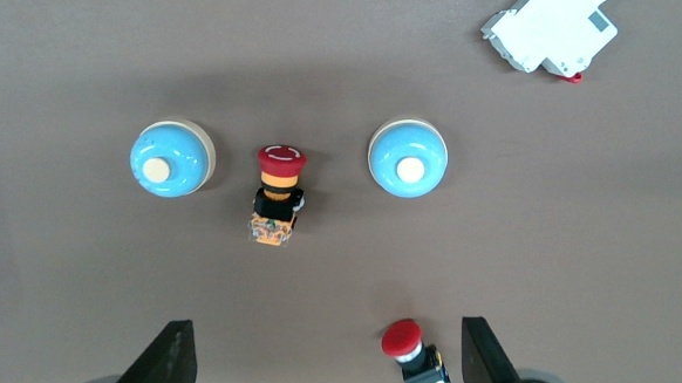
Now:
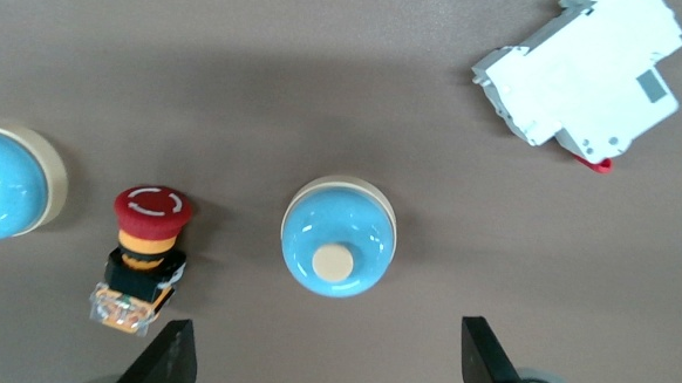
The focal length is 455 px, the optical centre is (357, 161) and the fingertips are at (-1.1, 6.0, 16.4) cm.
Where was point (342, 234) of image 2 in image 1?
[413, 152]
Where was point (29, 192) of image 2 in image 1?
[198, 160]
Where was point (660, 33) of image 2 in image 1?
out of view
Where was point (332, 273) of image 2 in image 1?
[411, 176]
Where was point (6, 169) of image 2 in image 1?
[183, 146]
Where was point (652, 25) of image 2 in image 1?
out of view
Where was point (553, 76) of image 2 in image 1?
[535, 25]
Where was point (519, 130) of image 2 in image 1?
[518, 64]
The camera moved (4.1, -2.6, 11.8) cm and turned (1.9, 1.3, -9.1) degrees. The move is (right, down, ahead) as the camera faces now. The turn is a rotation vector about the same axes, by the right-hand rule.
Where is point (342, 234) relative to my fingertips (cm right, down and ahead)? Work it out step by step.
Same point in image 1: (413, 152)
Lens distortion: small
Without the rotation = (413, 152) rotated by (-1.9, -1.3, 9.1) degrees = (402, 175)
Shift in x = 402 - 342 = 60 px
Pixels from centre = 402 - 357 = 45 px
Depth = (focal length * move right - pixels from centre * move ahead) / shift = (455 * 4.1 - 45 * 11.8) / 60 = (1865.5 - 531) / 60 = 1334.5 / 60 = 22.2 cm
Right of the camera = (x - centre x) * depth / focal length = (342 - 357) * 22.2 / 455 = -0.7 cm
Down from the camera = (y - centre y) * depth / focal length = (234 - 161) * 22.2 / 455 = 3.6 cm
Offset = (right, down, depth) - fingertips = (-0.7, 3.6, 22.2) - (-1.1, 6.0, 16.4) = (0.4, -2.4, 5.8) cm
Would closing now pinch that exact spot? no
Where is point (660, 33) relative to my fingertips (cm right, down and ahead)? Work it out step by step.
Same point in image 1: out of view, so can't triangulate
Depth by eye: about 19.1 cm
Right of the camera: about 12.9 cm
Down from the camera: about -5.4 cm
Offset = (right, down, depth) - fingertips = (12.9, -5.4, 19.1) - (-1.1, 6.0, 16.4) = (14.0, -11.4, 2.7) cm
Would closing now pinch that exact spot? no
